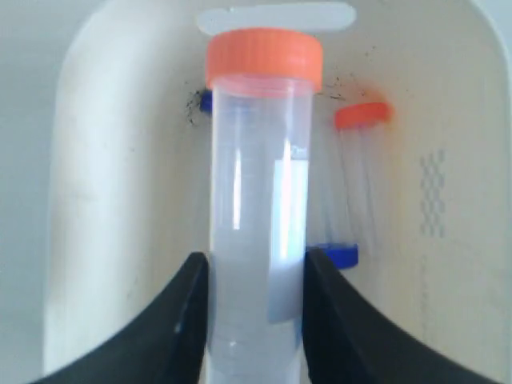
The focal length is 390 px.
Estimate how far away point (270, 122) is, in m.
0.10
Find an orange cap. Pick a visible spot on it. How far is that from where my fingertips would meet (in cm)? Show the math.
Where the fingertips would meet: pixel (260, 284), depth ~ 12.0 cm
Orange cap: pixel (369, 114), depth ~ 28.1 cm
Forward = object depth - fingertip depth = 28.1 - 12.0 = 16.1 cm
Right of the fingertips ~ 7.9 cm
Down from the fingertips ~ -7.6 cm
Straight-line distance = sqrt(forward**2 + right**2 + down**2) = sqrt(16.1**2 + 7.9**2 + (-7.6)**2) = 19.5 cm
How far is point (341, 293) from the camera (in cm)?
8.9
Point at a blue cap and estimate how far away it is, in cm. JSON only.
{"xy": [344, 255], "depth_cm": 27.4}
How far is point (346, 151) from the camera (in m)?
0.29
